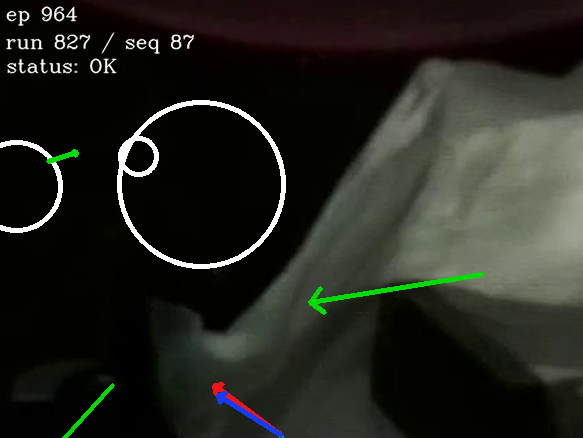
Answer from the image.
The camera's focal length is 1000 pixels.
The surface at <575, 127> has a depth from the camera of 148 millimetres.
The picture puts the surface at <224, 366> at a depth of 158 millimetres.
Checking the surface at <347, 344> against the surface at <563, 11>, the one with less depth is the surface at <563, 11>.
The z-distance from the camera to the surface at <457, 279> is 159 millimetres.
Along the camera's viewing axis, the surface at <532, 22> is 127 millimetres out.
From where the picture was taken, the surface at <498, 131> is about 146 millimetres away.
